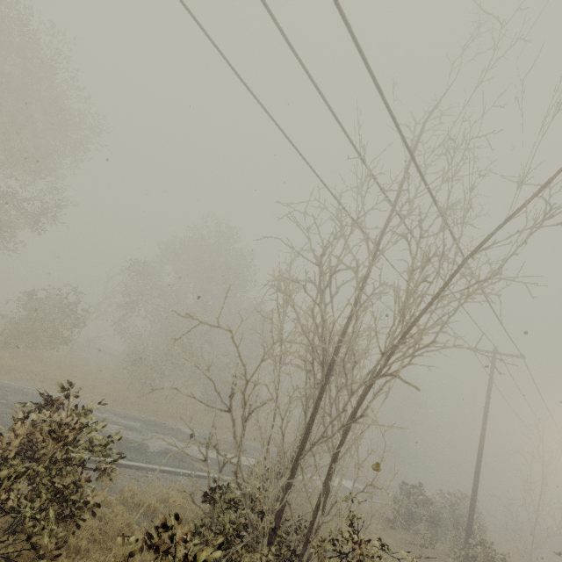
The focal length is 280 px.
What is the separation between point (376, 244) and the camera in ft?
28.4

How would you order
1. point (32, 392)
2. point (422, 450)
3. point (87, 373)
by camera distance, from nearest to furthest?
point (32, 392) < point (87, 373) < point (422, 450)

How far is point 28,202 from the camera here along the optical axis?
16781mm

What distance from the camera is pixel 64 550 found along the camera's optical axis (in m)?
6.19

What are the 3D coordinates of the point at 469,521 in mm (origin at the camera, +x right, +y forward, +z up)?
(9730, 14516, -12406)

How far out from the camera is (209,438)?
7184mm

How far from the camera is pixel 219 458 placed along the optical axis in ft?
52.3

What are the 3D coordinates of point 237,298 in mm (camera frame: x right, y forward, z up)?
(-5187, 33531, -2043)

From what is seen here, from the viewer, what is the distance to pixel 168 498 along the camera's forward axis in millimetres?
9672

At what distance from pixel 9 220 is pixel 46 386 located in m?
9.94

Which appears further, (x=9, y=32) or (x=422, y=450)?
(x=422, y=450)

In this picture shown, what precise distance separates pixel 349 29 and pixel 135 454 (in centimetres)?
1553

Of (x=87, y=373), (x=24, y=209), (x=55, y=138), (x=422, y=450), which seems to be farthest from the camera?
(x=422, y=450)

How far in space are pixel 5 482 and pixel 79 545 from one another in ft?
11.3

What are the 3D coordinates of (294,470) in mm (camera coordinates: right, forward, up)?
(318, 6566, -4422)

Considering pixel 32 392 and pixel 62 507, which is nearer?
pixel 62 507

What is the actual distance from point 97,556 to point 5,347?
19.7 meters

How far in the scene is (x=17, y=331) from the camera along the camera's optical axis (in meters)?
19.8

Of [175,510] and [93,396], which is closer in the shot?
[175,510]

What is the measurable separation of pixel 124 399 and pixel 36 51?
20836 mm

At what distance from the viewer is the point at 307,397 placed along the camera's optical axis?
7.57 meters

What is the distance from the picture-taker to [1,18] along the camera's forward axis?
46.5ft
